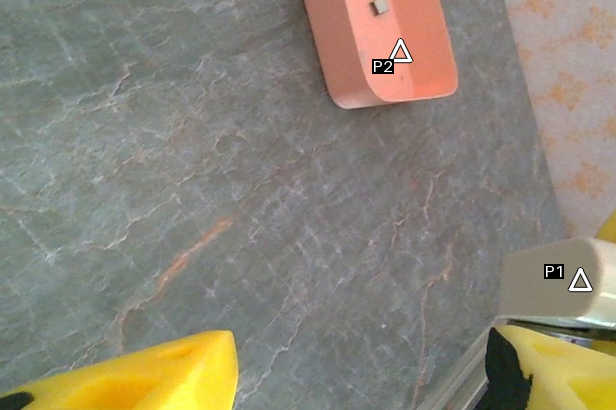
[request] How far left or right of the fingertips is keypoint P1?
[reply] right: 56mm
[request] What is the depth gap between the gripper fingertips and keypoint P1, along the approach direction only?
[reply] 22mm
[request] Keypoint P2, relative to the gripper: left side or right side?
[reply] right
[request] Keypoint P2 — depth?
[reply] 411mm
